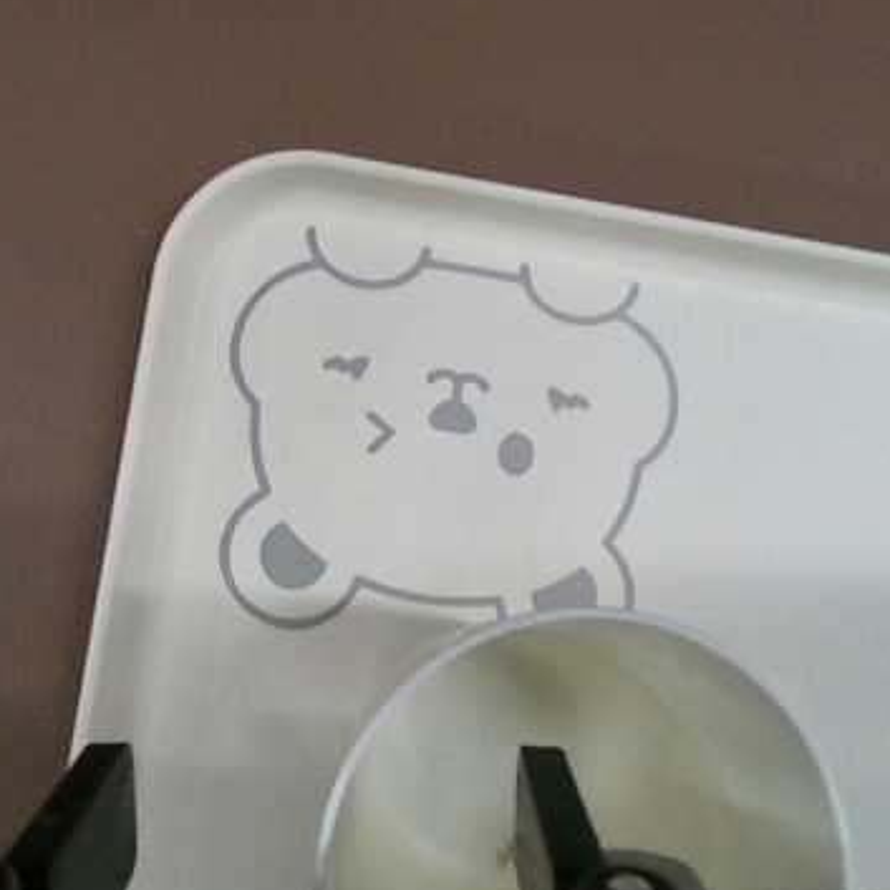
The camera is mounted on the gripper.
forward reach from the jaw tips to the tray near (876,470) (inches) = 2.8
jaw tip to the white cup distance (inches) = 2.9
the tray horizontal offset from tool tip (inches; positive means right) = 5.0
